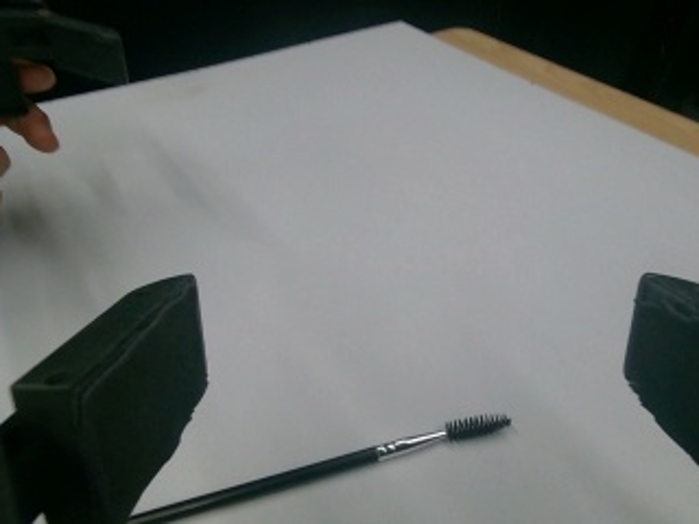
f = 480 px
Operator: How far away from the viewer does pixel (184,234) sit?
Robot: Maybe 28.5 cm.
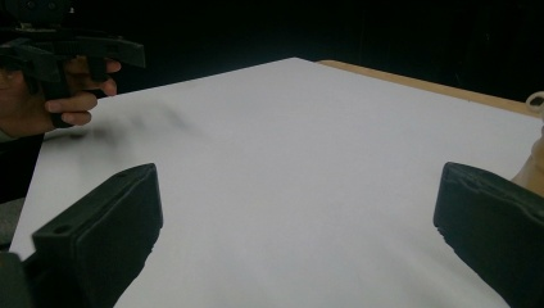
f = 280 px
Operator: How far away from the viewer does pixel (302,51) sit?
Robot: Maybe 140.6 cm.
